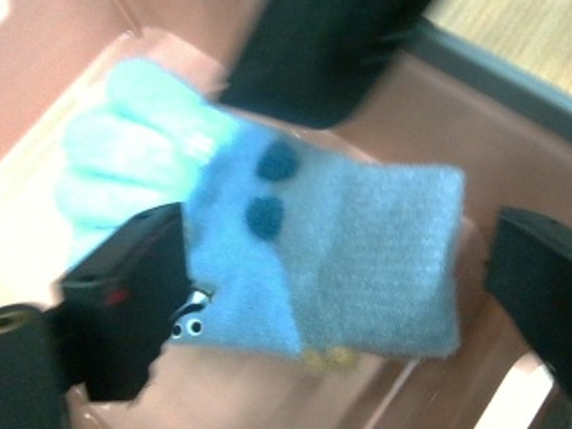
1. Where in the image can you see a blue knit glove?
column 317, row 260
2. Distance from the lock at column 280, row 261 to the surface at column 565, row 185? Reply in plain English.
No lock in view, so I can't say.
